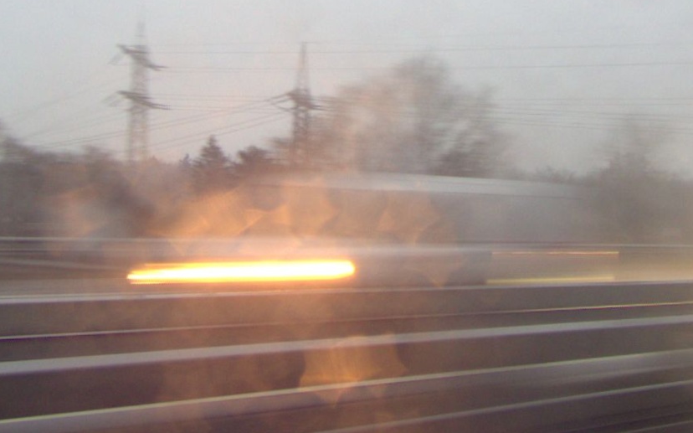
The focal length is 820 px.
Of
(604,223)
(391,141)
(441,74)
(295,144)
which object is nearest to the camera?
(604,223)

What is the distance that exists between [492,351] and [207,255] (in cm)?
1881

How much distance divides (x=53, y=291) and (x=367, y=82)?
46.0 meters

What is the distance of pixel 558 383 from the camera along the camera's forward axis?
625cm

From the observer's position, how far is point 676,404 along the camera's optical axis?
14.4 ft

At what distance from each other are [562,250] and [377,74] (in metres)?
38.8

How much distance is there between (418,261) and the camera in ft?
29.0

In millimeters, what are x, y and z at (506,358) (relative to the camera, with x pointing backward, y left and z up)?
(-3992, -744, -645)

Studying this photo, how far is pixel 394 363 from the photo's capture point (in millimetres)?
3601

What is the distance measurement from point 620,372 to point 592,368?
213mm

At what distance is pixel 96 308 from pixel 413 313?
241cm

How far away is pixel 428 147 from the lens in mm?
46344

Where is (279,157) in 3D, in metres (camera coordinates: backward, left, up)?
(-44.37, 3.69, 3.08)

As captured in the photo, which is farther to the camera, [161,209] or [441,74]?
[441,74]

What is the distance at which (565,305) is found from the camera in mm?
6577

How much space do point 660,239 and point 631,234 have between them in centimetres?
2019

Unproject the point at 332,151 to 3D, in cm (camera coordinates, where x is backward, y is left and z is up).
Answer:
(-4843, 86, 368)

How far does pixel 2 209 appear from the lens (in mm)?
19018

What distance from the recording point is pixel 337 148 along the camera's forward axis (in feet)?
159

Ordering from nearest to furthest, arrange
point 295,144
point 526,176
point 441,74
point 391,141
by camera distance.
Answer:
point 526,176
point 295,144
point 391,141
point 441,74

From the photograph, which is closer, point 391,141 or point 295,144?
point 295,144

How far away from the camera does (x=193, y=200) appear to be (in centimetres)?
2215

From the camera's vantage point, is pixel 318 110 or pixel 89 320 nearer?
pixel 89 320
